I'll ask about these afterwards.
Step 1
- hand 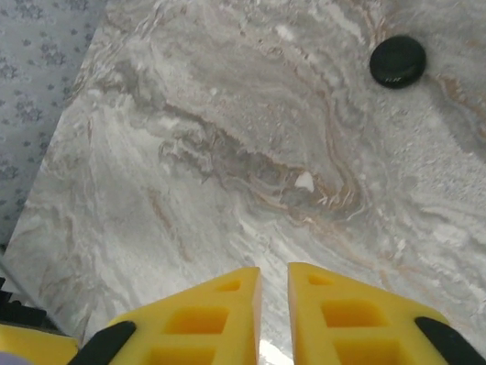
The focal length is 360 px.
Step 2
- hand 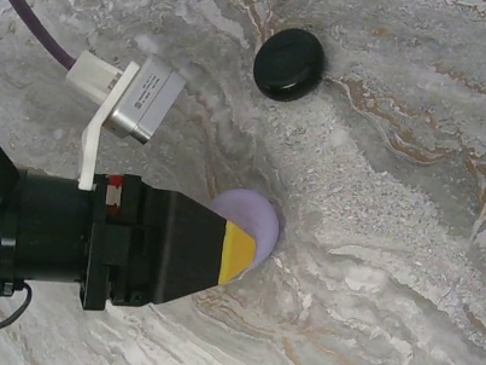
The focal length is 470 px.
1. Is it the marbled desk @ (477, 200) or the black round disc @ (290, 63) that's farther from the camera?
black round disc
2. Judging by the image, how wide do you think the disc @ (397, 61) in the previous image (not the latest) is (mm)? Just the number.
48
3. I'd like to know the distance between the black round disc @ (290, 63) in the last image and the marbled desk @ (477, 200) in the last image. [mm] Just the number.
145
